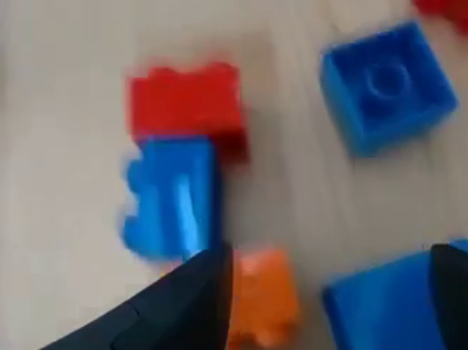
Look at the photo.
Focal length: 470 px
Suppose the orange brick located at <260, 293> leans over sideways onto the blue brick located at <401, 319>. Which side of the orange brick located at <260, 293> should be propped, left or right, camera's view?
right

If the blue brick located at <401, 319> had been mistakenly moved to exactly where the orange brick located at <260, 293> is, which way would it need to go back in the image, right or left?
right

